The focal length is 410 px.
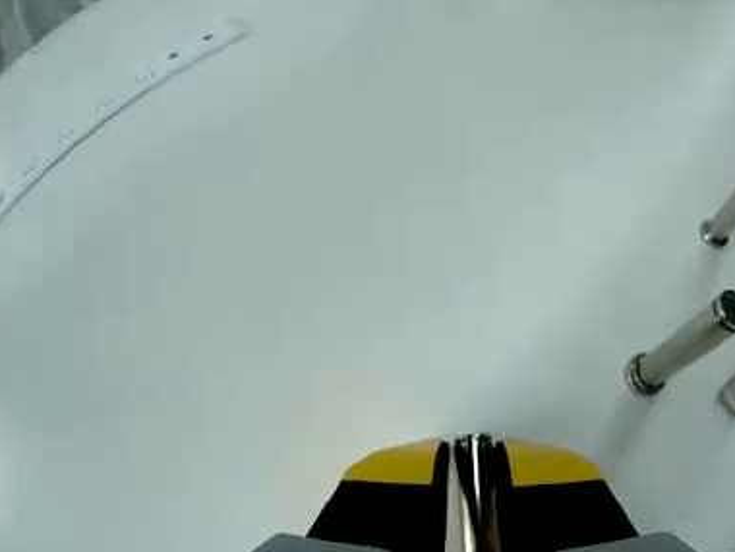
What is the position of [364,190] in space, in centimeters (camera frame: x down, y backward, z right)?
(-3.8, -18.0, -0.2)

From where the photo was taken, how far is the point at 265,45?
0.888 feet

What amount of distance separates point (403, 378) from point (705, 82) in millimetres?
319

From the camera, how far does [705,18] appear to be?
28.8 centimetres

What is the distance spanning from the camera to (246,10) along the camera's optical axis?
1.055 feet

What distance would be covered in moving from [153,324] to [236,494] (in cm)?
7.9

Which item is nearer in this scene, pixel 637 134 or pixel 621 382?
pixel 621 382

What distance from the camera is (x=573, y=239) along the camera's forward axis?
0.505 ft

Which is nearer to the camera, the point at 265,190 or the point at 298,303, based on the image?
the point at 298,303

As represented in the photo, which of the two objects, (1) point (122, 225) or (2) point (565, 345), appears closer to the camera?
(2) point (565, 345)

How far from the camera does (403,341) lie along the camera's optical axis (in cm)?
14.2

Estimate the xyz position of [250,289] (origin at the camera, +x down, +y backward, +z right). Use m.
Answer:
(0.006, -0.162, -0.048)

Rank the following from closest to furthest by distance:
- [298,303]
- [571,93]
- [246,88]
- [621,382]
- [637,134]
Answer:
[621,382], [298,303], [637,134], [571,93], [246,88]

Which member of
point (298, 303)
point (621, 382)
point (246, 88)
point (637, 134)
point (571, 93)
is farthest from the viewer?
point (246, 88)

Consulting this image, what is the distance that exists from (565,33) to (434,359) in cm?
27.2

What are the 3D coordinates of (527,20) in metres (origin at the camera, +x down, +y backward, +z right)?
(-0.205, -0.262, 0.116)

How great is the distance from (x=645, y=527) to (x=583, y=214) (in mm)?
132

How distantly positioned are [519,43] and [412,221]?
0.586ft

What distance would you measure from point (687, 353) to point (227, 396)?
0.502 ft

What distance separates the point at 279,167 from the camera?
195 mm

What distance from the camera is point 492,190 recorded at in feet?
0.564

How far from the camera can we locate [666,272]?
14.0 centimetres

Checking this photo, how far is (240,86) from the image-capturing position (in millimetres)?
243
